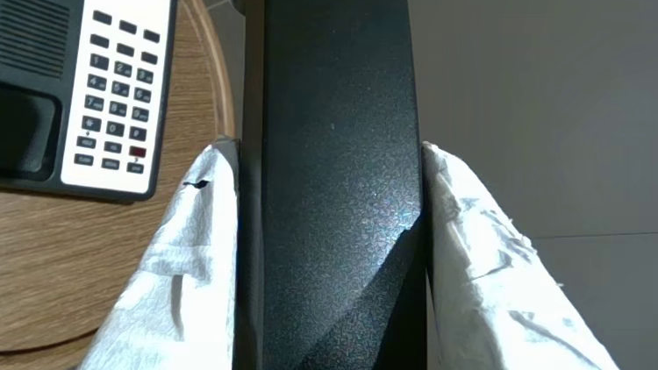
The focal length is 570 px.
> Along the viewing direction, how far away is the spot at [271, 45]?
4.3 inches
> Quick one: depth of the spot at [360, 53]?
4.4 inches
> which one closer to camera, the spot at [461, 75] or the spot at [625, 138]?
the spot at [625, 138]
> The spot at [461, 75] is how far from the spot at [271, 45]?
31.3 inches
